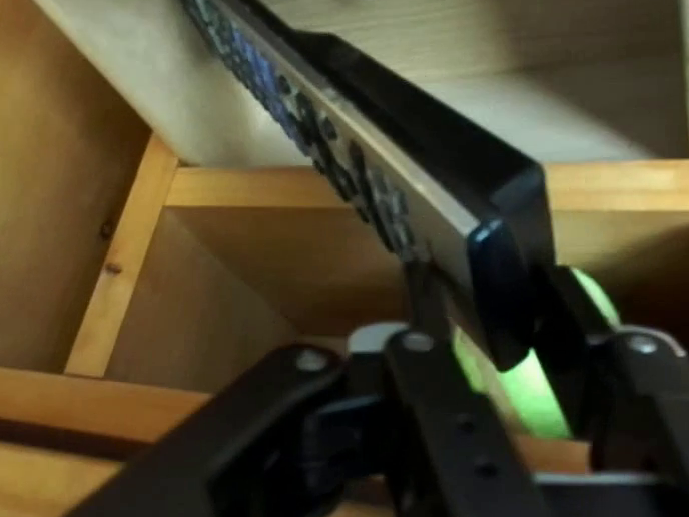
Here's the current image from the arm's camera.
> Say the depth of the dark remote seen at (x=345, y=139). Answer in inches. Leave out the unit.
7.2
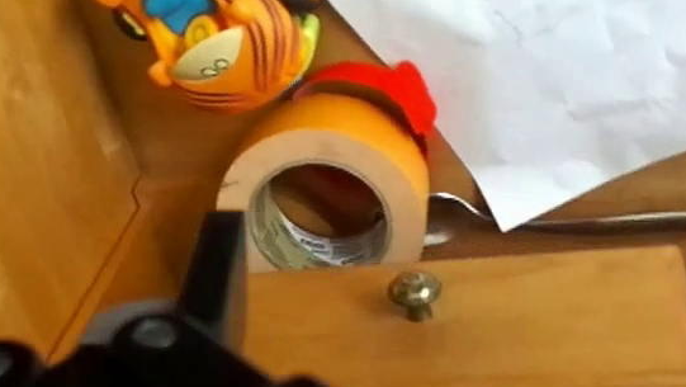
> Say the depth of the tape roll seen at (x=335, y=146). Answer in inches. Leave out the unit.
19.5
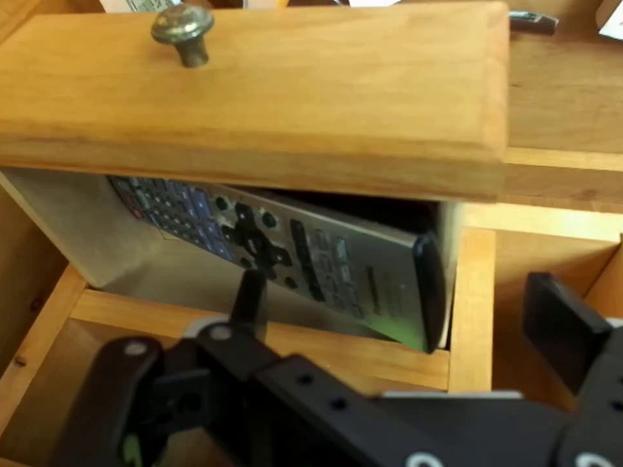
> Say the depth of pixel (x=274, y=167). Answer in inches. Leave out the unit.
5.1
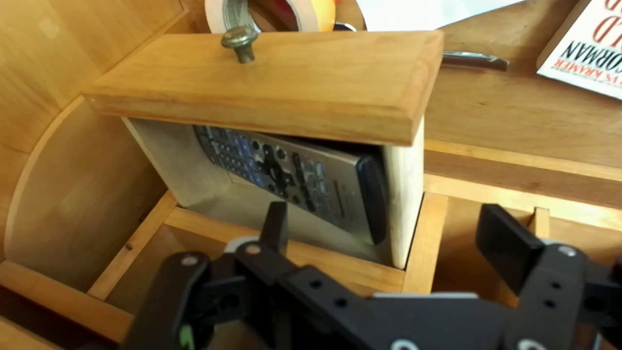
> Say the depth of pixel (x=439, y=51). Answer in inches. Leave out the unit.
7.2
